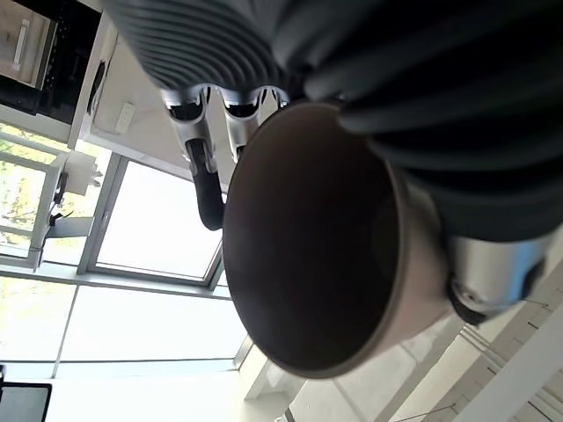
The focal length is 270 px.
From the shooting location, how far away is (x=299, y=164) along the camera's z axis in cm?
12.0

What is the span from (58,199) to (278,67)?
2.068 metres

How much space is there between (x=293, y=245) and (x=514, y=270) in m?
0.087

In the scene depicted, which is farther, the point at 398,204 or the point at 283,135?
the point at 283,135

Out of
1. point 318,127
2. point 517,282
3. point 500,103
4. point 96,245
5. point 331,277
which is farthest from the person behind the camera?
point 96,245

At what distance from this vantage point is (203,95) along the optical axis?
0.391 ft

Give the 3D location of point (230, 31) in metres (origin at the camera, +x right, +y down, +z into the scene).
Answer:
(-0.015, -0.054, 0.075)

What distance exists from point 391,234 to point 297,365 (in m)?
0.081

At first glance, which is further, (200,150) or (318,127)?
(200,150)

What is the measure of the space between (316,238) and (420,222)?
0.078m

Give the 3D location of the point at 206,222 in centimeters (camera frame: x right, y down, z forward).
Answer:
(-4.2, -0.3, 14.4)

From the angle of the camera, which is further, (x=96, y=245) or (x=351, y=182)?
(x=96, y=245)

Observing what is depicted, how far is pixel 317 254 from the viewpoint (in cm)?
14.0

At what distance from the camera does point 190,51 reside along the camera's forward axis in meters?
0.084

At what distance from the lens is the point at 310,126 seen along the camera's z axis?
9.8 centimetres

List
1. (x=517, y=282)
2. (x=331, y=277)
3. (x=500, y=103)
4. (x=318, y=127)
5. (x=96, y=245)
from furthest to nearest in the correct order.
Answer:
(x=96, y=245)
(x=331, y=277)
(x=318, y=127)
(x=517, y=282)
(x=500, y=103)

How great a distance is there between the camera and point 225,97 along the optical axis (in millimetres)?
119

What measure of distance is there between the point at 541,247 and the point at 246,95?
0.359 feet

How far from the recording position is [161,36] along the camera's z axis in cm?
7.9

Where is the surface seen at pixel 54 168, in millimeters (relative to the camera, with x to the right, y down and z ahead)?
(-1265, -328, 1492)

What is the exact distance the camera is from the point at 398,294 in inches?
2.63

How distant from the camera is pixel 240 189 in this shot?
123 millimetres

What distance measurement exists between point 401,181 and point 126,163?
227.4 cm
